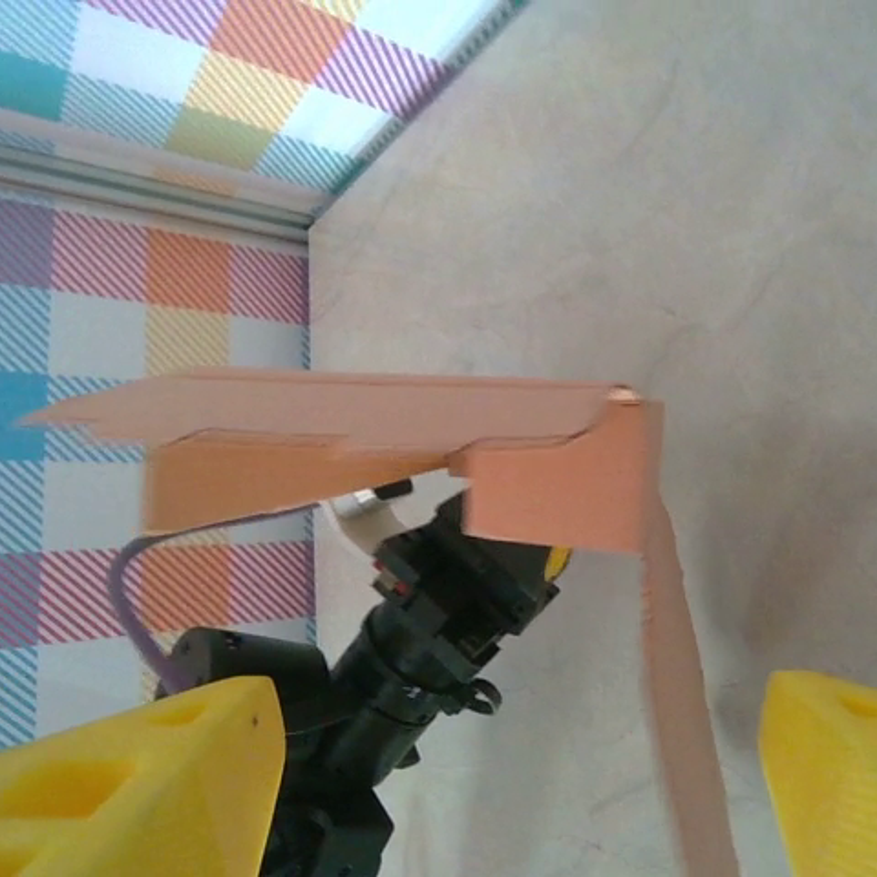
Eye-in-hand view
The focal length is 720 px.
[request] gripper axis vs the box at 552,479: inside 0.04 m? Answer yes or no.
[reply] yes
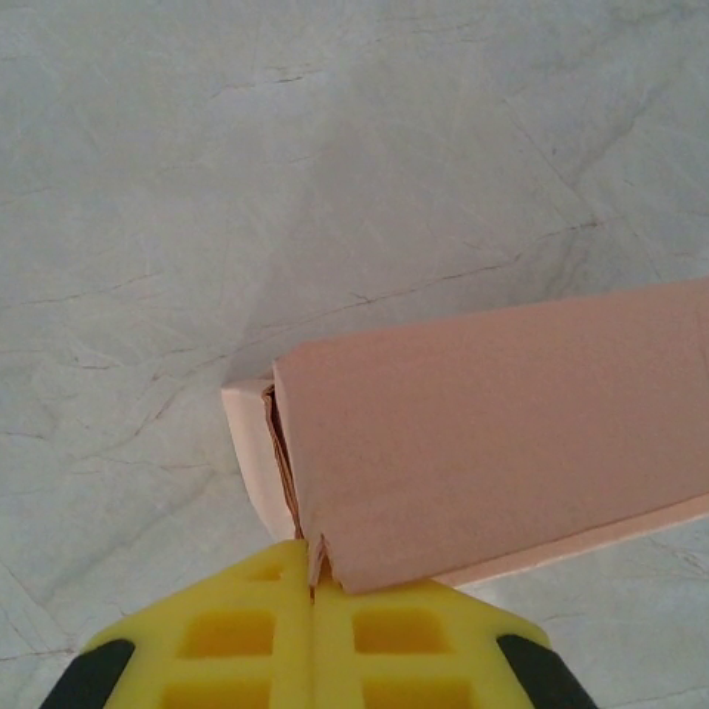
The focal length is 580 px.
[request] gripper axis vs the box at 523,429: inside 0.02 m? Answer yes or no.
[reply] no
